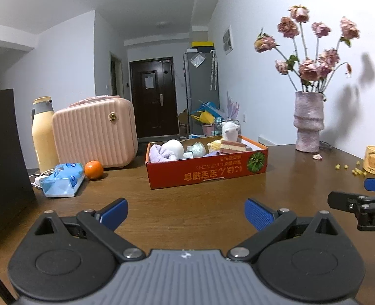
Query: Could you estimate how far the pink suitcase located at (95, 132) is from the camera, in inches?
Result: 21.8
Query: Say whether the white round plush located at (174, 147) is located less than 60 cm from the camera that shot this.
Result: yep
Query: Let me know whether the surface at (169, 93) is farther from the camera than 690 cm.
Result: nope
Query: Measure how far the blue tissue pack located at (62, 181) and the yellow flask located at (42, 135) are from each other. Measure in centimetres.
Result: 30.9
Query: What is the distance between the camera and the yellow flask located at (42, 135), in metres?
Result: 0.546
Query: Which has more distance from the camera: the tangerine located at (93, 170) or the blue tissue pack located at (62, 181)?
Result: tangerine
